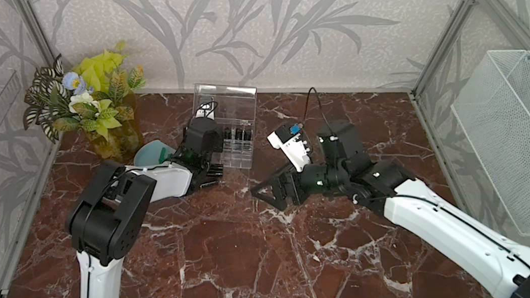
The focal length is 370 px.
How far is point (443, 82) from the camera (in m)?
1.154
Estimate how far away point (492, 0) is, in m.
0.906
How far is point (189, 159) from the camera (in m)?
0.804
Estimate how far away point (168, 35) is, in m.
1.111
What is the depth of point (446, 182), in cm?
103.1
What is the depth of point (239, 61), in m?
1.190
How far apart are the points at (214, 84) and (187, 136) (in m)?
0.487
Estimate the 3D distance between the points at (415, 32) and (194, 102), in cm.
70.7
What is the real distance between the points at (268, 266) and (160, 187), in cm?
39.1
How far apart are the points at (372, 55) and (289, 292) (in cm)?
75.6
